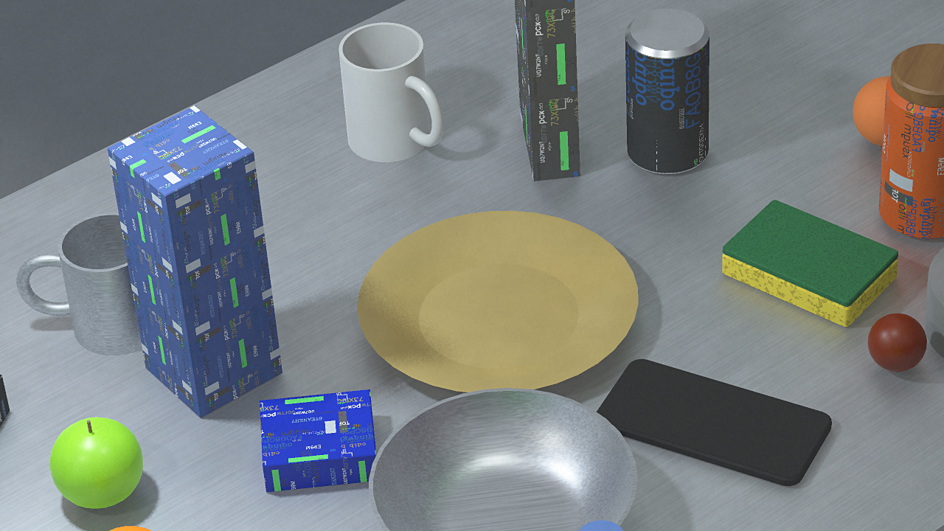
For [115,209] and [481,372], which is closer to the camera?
[481,372]

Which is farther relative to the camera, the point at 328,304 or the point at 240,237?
the point at 328,304

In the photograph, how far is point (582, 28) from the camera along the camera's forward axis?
2296 millimetres

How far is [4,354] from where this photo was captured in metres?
2.004

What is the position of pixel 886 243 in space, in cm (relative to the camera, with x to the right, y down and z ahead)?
(32.1, -1.7, 205.2)

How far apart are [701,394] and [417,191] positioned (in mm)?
336

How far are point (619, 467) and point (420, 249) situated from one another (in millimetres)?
303

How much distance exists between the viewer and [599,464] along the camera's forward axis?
1.849 m

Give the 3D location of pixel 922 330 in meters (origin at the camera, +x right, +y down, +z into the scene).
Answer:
(0.327, 0.047, 1.922)

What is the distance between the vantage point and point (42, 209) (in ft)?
7.016

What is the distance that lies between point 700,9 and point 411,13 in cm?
25.2

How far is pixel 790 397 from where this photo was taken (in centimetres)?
192.4

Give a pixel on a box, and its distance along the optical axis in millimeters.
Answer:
(197,259), 1855 millimeters

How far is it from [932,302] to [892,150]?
0.138 meters

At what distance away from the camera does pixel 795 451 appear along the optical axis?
186.8 cm

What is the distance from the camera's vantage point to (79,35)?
3.763 meters

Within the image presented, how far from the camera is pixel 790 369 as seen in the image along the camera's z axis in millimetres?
1946

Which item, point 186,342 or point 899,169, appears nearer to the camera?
point 186,342
